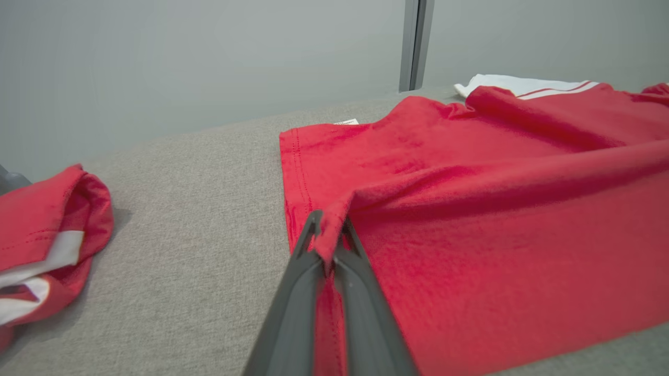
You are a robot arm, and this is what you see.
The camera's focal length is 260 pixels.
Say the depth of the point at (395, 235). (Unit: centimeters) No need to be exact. About 16 centimeters
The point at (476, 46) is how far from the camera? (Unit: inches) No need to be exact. About 24 inches
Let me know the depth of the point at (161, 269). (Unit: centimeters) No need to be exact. About 16 centimeters
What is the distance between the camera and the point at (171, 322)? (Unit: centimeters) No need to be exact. About 14 centimeters
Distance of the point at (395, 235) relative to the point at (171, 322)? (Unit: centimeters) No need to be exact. About 14 centimeters
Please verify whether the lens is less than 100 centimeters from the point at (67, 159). Yes
